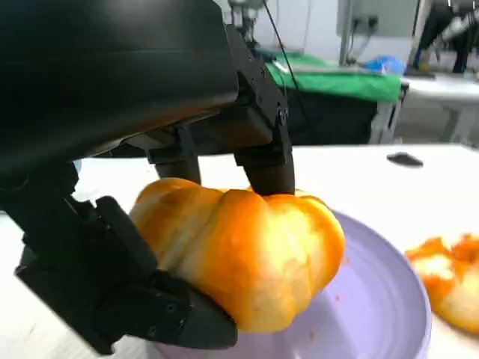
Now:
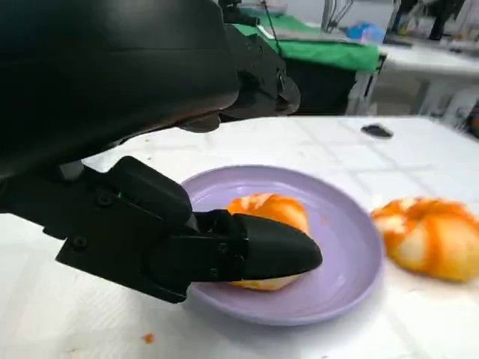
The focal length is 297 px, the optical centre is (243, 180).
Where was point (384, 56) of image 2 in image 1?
[406, 86]
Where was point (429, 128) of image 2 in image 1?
[466, 155]
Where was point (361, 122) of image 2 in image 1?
[386, 151]
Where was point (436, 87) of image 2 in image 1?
[466, 117]
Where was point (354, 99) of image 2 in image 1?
[377, 130]
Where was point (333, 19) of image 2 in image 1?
[351, 56]
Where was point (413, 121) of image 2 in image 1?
[446, 149]
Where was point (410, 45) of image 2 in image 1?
[434, 76]
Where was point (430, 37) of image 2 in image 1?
[454, 71]
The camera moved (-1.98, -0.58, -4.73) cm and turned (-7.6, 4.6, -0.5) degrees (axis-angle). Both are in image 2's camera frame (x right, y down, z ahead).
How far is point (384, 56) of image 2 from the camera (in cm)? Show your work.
Match in image 1: (406, 86)
Lens distortion: small
With the camera's turn undone = (406, 86) rotated by (7.6, -4.6, 0.5) degrees = (385, 47)
Shift in y = 47 − 56 = -9 px, too small to triangulate
Depth by eye ≈ 91.0 cm
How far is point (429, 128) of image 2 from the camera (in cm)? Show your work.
Match in image 1: (466, 155)
Lens distortion: small
With the camera's turn undone = (466, 155) rotated by (7.6, -4.6, 0.5) degrees = (435, 119)
Shift in y = 119 − 128 = -9 px, too small to triangulate
Depth by eye ≈ 63.1 cm
